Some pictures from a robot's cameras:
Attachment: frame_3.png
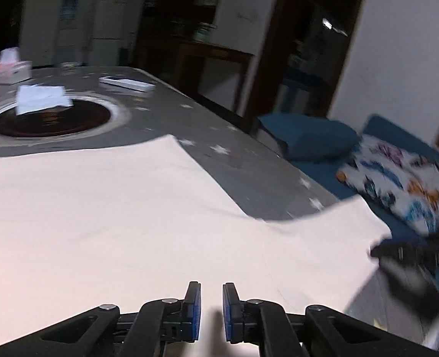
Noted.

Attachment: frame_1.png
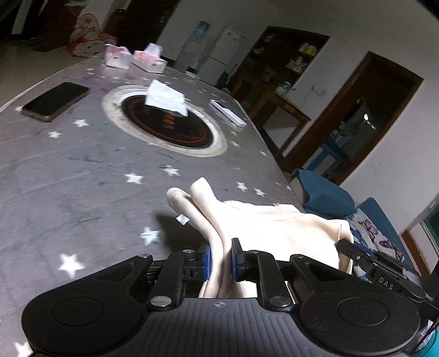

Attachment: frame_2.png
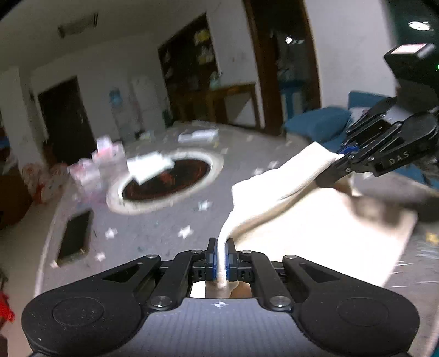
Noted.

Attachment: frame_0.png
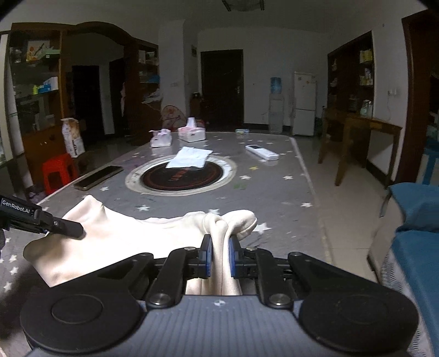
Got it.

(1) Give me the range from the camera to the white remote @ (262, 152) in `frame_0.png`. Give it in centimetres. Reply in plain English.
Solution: Around 66.1 cm.
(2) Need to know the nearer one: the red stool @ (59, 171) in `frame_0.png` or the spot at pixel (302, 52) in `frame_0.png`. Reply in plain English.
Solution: The red stool @ (59, 171) in `frame_0.png` sits closer.
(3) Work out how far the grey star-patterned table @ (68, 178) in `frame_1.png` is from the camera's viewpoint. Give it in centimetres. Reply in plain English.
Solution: About 19.1 cm.
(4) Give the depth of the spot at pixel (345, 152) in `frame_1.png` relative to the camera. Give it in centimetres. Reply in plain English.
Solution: 323.0 cm or so.
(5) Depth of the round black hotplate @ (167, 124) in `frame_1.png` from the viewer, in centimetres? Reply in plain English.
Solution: 41.5 cm.
